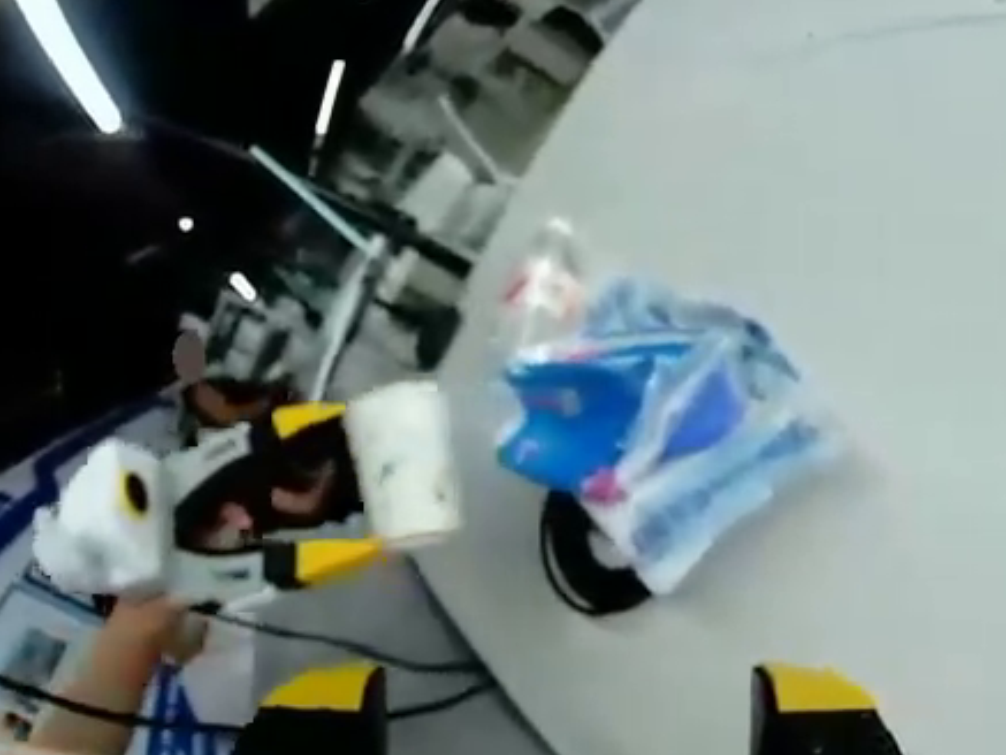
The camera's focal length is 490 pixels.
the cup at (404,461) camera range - 25 cm.
